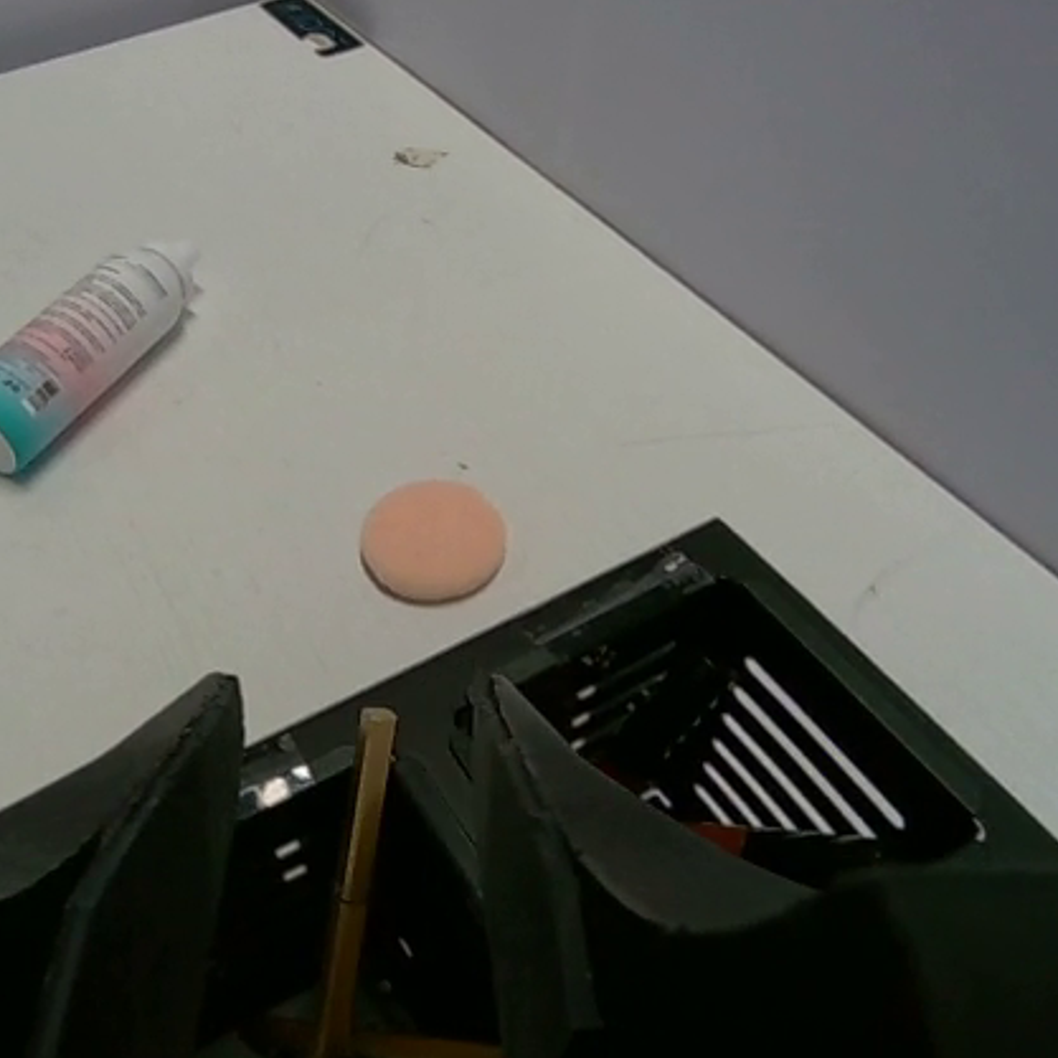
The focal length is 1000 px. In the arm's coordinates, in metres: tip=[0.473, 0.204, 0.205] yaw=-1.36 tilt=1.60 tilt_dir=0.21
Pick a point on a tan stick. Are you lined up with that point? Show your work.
Tan stick: pixel (376, 739)
Where the gripper would land if it went straight down: (369, 899)
Offset right in the image ≈ 0.002 m
Offset up in the image ≈ 0.023 m
Image right, in the arm's axes = (cos(yaw), sin(yaw)) = (cos(-1.36), sin(-1.36)) = (0.209, -0.978)
Image up, in the arm's axes = (-sin(yaw), cos(yaw)) = (0.978, 0.209)
Move = offset right × image right + offset up × image up = 0.002 × (0.209, -0.978) + 0.023 × (0.978, 0.209) = (0.023, 0.003) m
New position = tip + move = (0.473, 0.204) + (0.023, 0.003) = (0.496, 0.207) m
Distance to move = √(0.023² + 0.003²) = 0.023 m
Lined up (within 0.02 m)? 0.023 ≥ 0.02, so no
